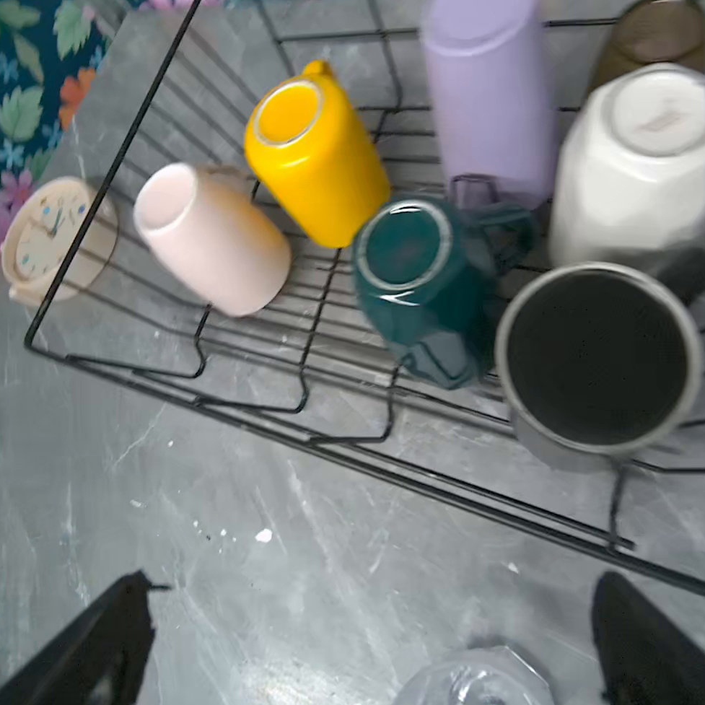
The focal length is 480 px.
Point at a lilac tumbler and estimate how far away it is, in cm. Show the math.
Location: (480, 29)
Opposite edges: (431, 97), (552, 81)
Size in pixels = √((552 − 431)² + (97 − 81)²) = 122 px
Actual size ≈ 6.7 cm
Depth = focal length × actual size ÷ size in pixels = 480 × 6.7 ÷ 122 = 26.4 cm
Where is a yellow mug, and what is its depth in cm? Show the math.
Location: (312, 152)
Opposite edges: (273, 194), (365, 128)
Size in pixels = √((365 − 273)² + (194 − 128)²) = 113 px
Actual size ≈ 7.5 cm
Depth = focal length × actual size ÷ size in pixels = 480 × 7.5 ÷ 113 = 31.9 cm
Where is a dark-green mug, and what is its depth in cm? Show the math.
Location: (431, 255)
Opposite edges: (353, 249), (491, 299)
Size in pixels = √((491 − 353)² + (299 − 249)²) = 147 px
Actual size ≈ 7.3 cm
Depth = focal length × actual size ÷ size in pixels = 480 × 7.3 ÷ 147 = 23.8 cm
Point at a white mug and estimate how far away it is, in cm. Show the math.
Location: (220, 246)
Opposite edges: (168, 269), (256, 206)
Size in pixels = √((256 − 168)² + (269 − 206)²) = 108 px
Actual size ≈ 7.7 cm
Depth = focal length × actual size ÷ size in pixels = 480 × 7.7 ÷ 108 = 34.2 cm
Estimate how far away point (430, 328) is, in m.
0.242
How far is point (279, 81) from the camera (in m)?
0.529
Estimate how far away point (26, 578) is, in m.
0.420
